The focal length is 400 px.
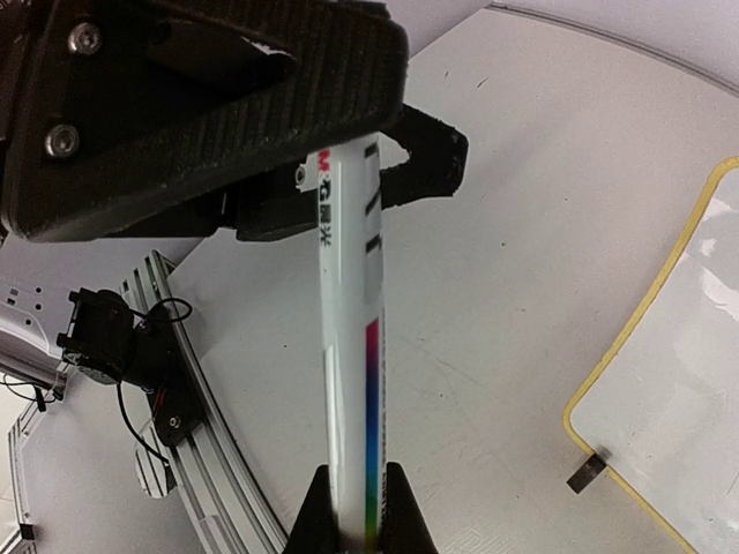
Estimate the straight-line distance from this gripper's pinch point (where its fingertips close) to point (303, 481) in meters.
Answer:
0.28

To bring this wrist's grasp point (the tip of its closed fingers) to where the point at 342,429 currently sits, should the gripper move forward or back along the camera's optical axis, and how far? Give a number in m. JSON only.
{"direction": "back", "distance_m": 0.029}

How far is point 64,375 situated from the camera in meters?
0.55

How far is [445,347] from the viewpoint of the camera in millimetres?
337

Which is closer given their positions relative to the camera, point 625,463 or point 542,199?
point 625,463

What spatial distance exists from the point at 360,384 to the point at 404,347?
29.5 centimetres

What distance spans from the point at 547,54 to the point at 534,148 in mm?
195

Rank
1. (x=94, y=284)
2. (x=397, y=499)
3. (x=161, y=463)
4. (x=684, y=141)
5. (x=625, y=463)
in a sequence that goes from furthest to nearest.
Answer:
(x=94, y=284), (x=161, y=463), (x=684, y=141), (x=625, y=463), (x=397, y=499)

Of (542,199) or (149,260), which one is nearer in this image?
(542,199)

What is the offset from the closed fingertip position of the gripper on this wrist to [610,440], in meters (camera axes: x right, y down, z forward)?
(0.162, 0.056, 0.118)

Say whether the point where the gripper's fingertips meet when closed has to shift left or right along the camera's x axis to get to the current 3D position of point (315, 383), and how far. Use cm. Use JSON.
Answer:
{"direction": "left", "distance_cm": 4.6}

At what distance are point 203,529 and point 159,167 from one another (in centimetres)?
40.7

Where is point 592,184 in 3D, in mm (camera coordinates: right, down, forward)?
(232, -94, 345)

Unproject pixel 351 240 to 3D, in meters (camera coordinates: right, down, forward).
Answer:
(-0.001, -0.006, 0.060)

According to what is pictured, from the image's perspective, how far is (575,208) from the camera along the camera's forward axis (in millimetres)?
342

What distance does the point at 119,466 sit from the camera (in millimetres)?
420

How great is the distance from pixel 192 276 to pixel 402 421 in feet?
1.20

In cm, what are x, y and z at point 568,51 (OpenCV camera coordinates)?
(29.2, -31.8, 44.4)

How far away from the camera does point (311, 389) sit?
0.37m

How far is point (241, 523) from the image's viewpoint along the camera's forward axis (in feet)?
1.04

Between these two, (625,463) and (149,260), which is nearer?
(625,463)

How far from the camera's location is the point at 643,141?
33.9 centimetres

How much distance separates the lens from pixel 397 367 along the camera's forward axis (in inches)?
13.63

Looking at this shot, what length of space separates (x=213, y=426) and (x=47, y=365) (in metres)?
0.41

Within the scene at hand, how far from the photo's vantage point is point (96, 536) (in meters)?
0.38

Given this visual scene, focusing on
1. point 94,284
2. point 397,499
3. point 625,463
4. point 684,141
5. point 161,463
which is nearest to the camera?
point 397,499

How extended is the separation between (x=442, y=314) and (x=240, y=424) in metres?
0.23
